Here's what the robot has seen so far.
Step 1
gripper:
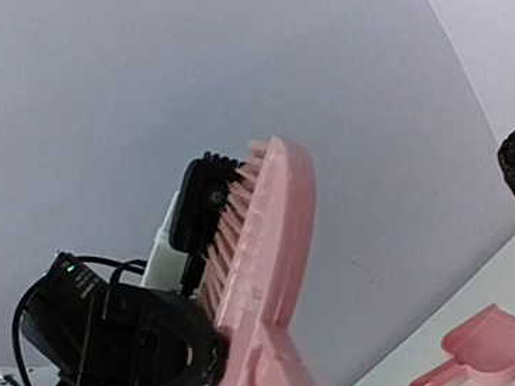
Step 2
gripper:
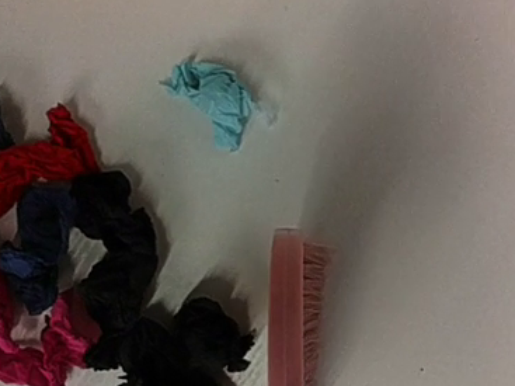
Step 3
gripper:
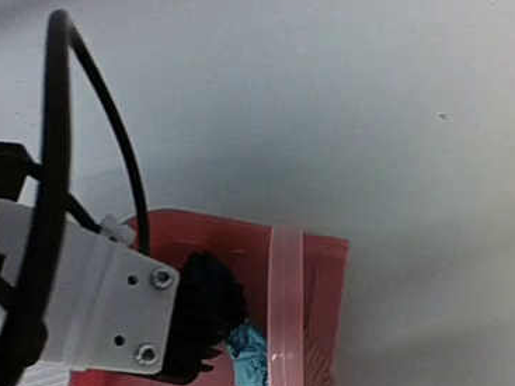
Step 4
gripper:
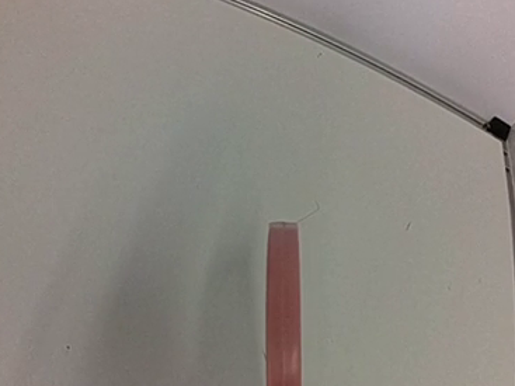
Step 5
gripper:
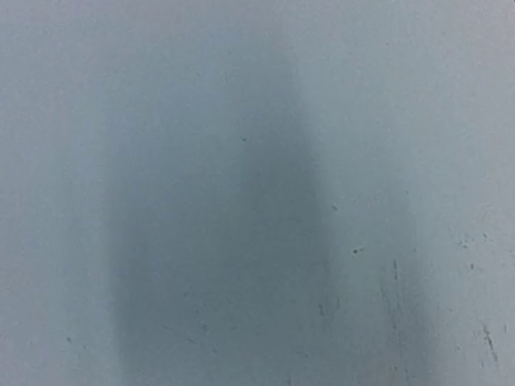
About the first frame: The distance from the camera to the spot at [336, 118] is 28 inches.
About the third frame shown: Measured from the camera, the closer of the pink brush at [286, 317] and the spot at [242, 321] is the pink brush at [286, 317].
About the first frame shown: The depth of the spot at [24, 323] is 11 inches.
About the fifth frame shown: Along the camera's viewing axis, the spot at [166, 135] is 10 inches out.
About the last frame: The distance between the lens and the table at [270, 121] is 10 inches.
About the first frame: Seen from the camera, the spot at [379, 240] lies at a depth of 29 inches.
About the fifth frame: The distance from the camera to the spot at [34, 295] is 9 inches.
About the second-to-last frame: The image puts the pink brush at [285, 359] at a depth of 5 inches.
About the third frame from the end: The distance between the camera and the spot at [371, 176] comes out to 11 inches.
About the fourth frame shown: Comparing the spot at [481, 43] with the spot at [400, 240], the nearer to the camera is the spot at [400, 240].
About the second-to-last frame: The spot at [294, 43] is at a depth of 20 inches.
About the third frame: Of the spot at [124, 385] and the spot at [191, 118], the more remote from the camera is the spot at [191, 118].
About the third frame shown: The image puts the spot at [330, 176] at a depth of 11 inches.
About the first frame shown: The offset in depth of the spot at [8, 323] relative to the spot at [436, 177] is -9 inches.
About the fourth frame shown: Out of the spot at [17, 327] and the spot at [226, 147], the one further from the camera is the spot at [226, 147].
